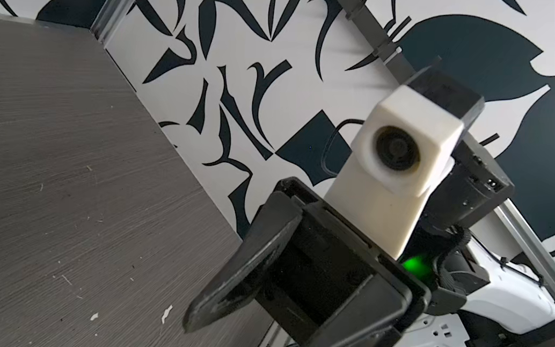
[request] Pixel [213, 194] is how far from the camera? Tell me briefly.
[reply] Measured from the camera, pixel [213, 194] is 86.7 cm away.
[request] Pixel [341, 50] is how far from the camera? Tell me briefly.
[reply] Measured from the camera, pixel [341, 50] is 71.8 cm away.
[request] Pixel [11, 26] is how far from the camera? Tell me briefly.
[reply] Measured from the camera, pixel [11, 26] is 64.7 cm away.
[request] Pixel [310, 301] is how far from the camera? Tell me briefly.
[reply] Measured from the camera, pixel [310, 301] is 20.2 cm away.
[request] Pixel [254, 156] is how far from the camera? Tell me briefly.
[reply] Measured from the camera, pixel [254, 156] is 81.7 cm away.
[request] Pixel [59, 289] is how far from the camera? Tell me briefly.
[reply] Measured from the camera, pixel [59, 289] is 42.8 cm away.
